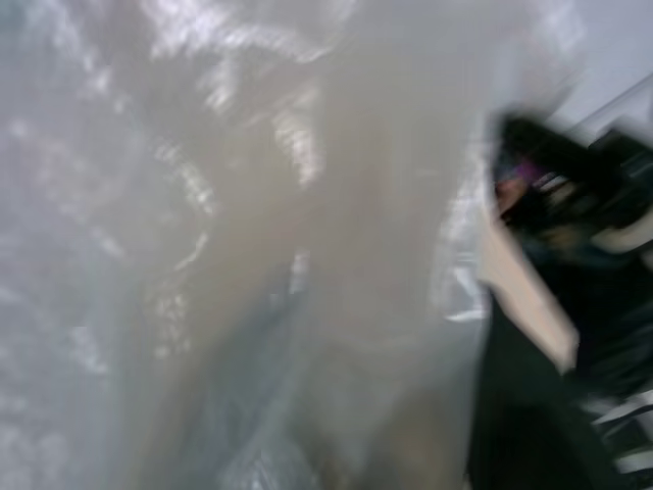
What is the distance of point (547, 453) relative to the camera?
0.102m

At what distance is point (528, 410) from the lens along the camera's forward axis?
116 mm

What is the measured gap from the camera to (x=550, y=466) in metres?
0.099

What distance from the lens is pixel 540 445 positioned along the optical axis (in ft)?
0.344
